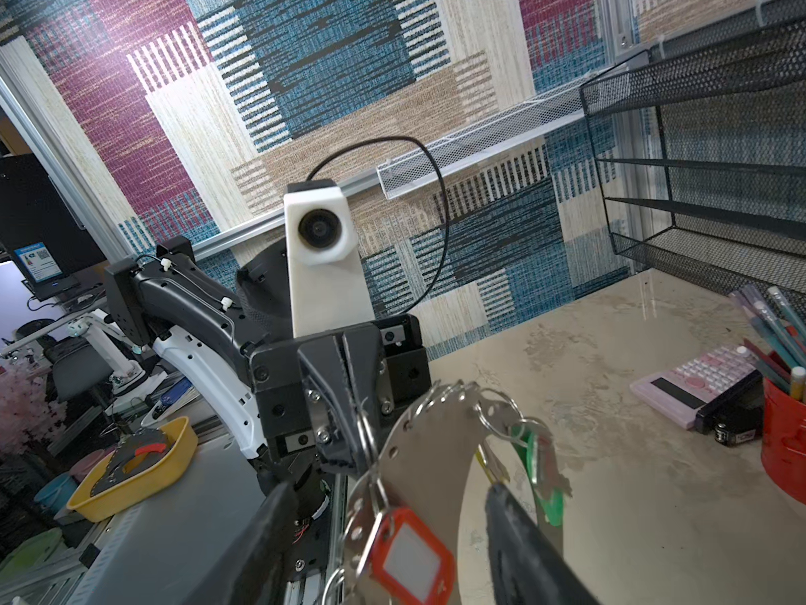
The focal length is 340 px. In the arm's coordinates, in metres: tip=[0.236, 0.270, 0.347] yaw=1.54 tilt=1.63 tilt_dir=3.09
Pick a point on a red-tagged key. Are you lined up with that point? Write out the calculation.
Red-tagged key: pixel (410, 556)
Going straight down, the gripper lands at: (392, 500)
Offset right in the image ≈ 0.001 m
Offset up in the image ≈ -0.009 m
Image right, in the arm's axes = (cos(yaw), sin(yaw)) = (cos(1.54), sin(1.54)) = (0.031, 1.000)
Image up, in the arm's axes = (-sin(yaw), cos(yaw)) = (-1.000, 0.031)
Move = offset right · image right + offset up · image up = 0.001 · (0.031, 1.000) + (-0.009) · (-1.000, 0.031) = (0.009, 0.001) m
Goal = tip + move = (0.236, 0.270) + (0.009, 0.001) = (0.245, 0.271) m
Distance to move = √(0.009² + 0.001²) = 0.009 m
Lined up (within 0.02 m)? 0.009 < 0.02, so yes
